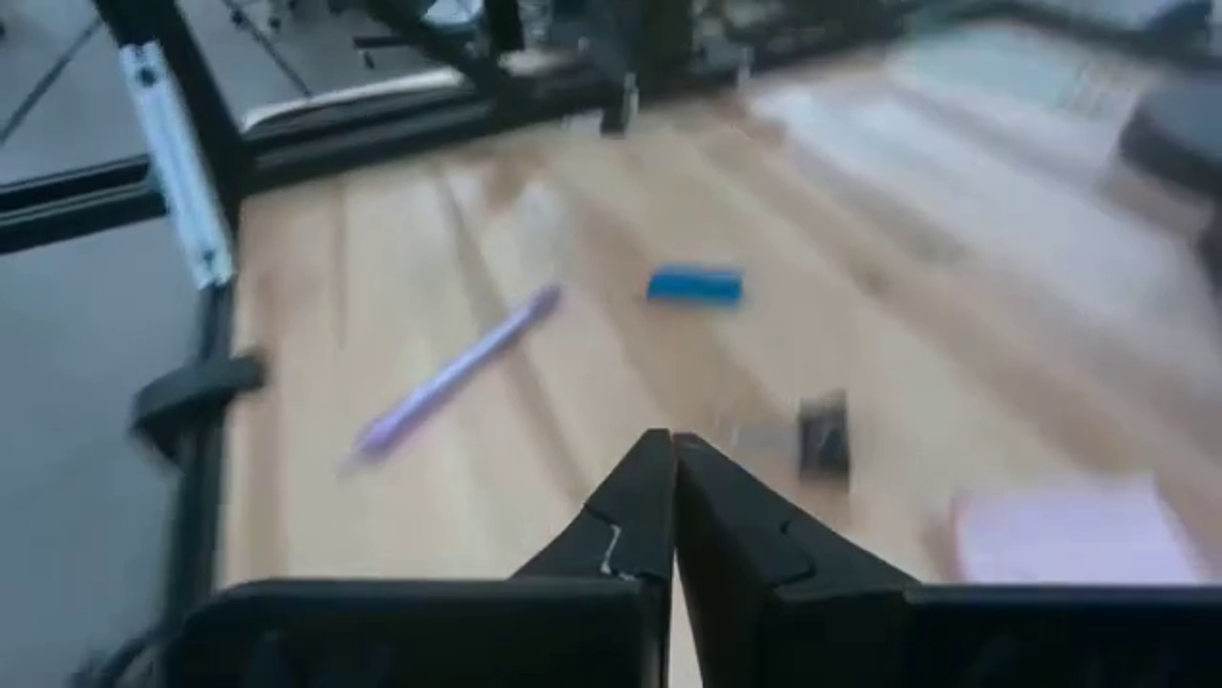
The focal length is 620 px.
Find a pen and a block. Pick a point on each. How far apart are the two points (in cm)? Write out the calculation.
Pen: pixel (459, 369), depth ≈ 29.9 cm
Block: pixel (692, 287), depth ≈ 33.2 cm
Gap across the image ≈ 12.4 cm
Depth gap = 33.2 - 29.9 = 3.3 cm
Distance = sqrt(gap across the image^2 + depth gap^2) = sqrt(12.4^2 + 3.3^2) = 12.8 cm
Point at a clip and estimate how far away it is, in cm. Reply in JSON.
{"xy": [821, 438], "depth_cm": 25.0}
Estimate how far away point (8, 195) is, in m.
0.427
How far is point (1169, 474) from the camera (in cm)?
23.5
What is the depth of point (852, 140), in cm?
45.2
